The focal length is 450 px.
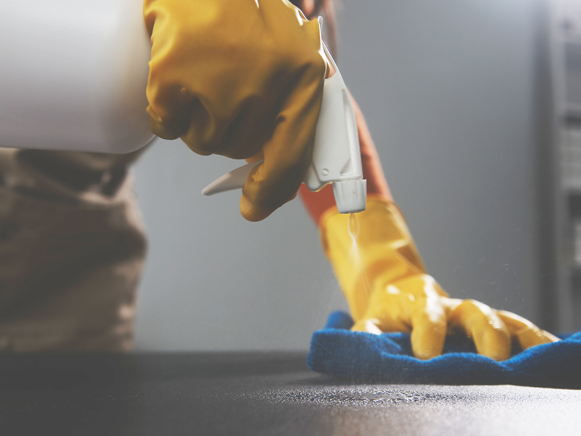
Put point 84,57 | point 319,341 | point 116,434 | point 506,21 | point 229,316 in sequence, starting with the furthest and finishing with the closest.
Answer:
point 506,21, point 229,316, point 319,341, point 84,57, point 116,434

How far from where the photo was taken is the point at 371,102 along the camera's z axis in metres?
1.42

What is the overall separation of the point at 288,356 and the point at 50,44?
0.52m

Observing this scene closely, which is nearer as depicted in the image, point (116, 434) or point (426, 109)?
point (116, 434)

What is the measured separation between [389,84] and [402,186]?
599 millimetres

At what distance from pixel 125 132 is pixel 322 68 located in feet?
0.52

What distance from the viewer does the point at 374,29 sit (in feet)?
5.19

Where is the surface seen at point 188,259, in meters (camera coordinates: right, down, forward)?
(-0.30, 0.12, 1.34)

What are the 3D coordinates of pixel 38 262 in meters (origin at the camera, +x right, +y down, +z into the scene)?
(-0.43, 0.08, 0.78)

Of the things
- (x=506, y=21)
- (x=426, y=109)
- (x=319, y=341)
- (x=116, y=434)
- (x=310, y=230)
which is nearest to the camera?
(x=116, y=434)

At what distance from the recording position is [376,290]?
645 millimetres

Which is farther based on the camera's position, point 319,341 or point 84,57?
point 319,341

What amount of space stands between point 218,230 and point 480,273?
86 cm

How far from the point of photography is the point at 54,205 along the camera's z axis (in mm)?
785

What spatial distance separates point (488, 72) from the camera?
1520 mm

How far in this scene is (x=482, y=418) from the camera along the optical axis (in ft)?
0.88

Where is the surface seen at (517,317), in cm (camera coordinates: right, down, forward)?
(25, 11, 49)

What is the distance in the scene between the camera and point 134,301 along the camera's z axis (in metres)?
0.91

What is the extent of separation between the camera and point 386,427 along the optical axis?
0.25 m

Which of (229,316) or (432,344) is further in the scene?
(229,316)

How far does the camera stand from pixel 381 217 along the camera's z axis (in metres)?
0.69

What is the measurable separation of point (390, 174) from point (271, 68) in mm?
778

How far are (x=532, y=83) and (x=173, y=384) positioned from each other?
6.60 feet
